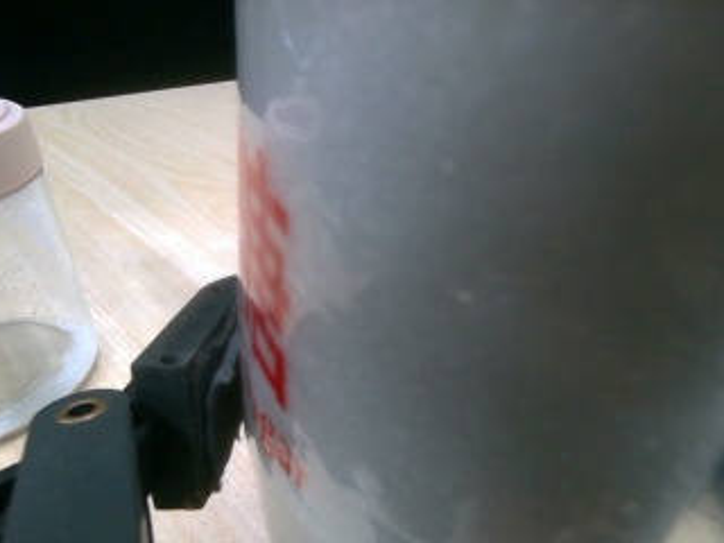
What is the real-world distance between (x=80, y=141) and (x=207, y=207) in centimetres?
19.4

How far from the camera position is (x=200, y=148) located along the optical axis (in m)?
0.418

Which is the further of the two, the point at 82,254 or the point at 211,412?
the point at 82,254

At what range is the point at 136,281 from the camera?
9.54 inches

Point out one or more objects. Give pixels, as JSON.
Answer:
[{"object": "pouch", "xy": [526, 281]}]

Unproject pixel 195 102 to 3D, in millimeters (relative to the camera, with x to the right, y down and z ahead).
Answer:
(-186, -189, 553)

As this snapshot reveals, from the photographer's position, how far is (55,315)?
6.47 inches

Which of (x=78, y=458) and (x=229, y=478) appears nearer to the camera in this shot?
(x=78, y=458)

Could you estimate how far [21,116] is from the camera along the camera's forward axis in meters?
0.146

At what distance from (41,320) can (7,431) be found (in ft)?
0.124

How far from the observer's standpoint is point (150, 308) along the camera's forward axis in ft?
0.735

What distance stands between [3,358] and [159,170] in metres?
0.248

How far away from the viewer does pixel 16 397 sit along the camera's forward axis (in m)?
0.159

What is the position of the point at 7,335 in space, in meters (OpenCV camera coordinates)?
(-0.108, 0.020, 0.151)

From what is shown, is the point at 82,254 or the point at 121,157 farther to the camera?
the point at 121,157

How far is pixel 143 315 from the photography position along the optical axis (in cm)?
21.9

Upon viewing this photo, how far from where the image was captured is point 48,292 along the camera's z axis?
16.0 cm
